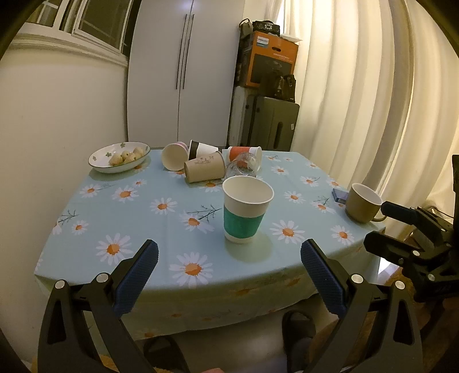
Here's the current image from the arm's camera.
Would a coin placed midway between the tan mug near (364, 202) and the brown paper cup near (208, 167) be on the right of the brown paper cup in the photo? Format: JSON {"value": "yes"}
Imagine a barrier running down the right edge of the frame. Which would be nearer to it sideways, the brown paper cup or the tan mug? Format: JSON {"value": "the tan mug"}
